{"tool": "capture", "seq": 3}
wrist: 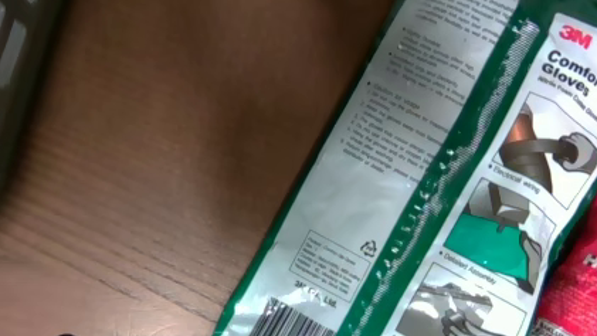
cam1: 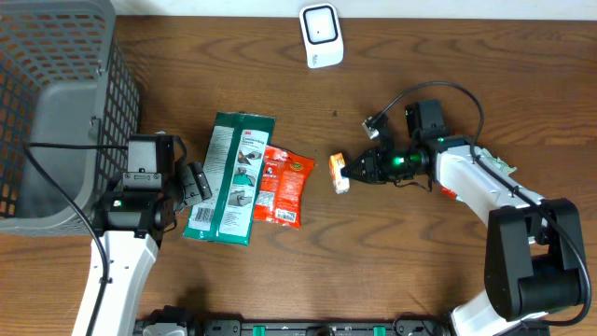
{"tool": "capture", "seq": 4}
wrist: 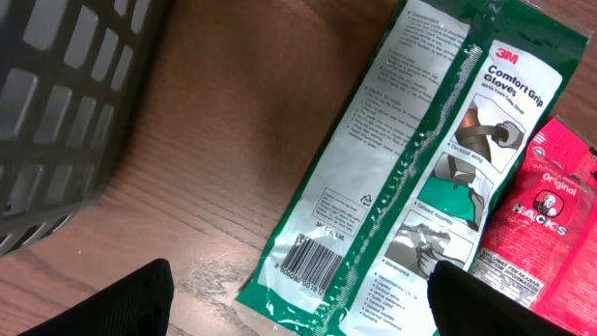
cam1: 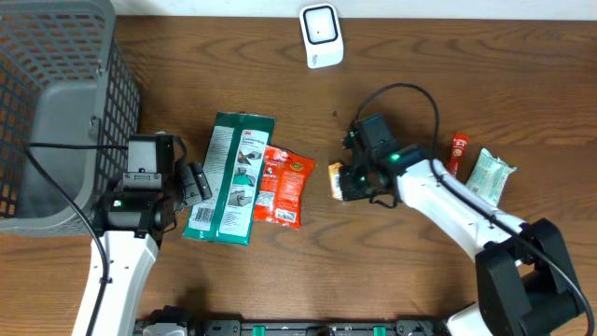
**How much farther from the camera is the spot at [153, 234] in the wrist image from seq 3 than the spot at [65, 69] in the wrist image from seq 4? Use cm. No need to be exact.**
9 cm

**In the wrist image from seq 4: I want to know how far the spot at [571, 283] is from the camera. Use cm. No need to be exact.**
21 cm

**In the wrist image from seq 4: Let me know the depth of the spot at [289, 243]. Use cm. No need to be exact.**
23 cm

